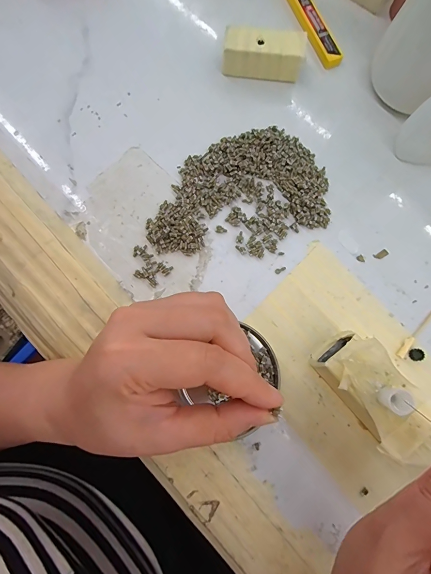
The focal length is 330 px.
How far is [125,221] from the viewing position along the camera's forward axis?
10.02 inches

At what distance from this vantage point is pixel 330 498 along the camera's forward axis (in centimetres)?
21.4

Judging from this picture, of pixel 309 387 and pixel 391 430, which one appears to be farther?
pixel 309 387

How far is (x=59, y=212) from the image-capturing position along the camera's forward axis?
25.7 centimetres

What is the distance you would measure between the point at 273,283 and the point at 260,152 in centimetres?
10.7

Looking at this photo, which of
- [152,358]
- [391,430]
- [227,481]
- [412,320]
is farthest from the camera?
[412,320]

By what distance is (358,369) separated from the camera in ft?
0.661

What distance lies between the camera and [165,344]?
144 millimetres

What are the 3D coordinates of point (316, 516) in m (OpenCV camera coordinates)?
(0.066, 0.150, 0.212)

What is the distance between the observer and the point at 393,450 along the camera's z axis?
19.0 cm

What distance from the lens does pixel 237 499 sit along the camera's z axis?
215 millimetres

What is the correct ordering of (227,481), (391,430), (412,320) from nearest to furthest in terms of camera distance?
(391,430)
(227,481)
(412,320)

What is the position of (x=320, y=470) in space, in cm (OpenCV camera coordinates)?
(7.0, 12.3, 21.8)

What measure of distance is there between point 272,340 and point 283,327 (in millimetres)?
13

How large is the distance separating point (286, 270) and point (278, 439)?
0.120 m

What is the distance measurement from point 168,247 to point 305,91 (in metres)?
0.183

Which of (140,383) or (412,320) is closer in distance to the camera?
(140,383)

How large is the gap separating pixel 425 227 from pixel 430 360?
0.102 m

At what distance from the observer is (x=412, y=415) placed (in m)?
0.197

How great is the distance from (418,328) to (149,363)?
0.204m

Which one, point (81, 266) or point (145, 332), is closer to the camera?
point (145, 332)

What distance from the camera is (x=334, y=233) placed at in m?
0.254

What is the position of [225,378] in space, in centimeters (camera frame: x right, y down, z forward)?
(0.5, 4.0, 14.2)
